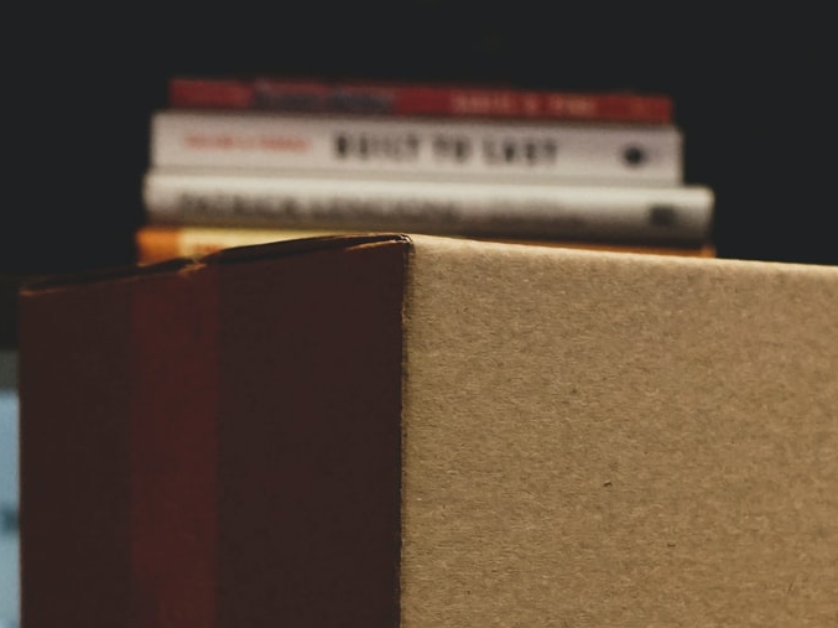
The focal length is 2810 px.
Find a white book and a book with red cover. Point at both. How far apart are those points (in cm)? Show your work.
White book: at (432, 208), depth ≈ 111.8 cm
Book with red cover: at (414, 102), depth ≈ 112.2 cm
Gap in the image plane ≈ 4.4 cm
Depth gap = 112.2 - 111.8 = 0.4 cm
Distance = √(gap in the image plane² + depth gap²) = √(4.4² + 0.4²) = 4.4 cm
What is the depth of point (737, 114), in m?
1.406
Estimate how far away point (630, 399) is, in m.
0.816
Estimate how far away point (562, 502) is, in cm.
81.1
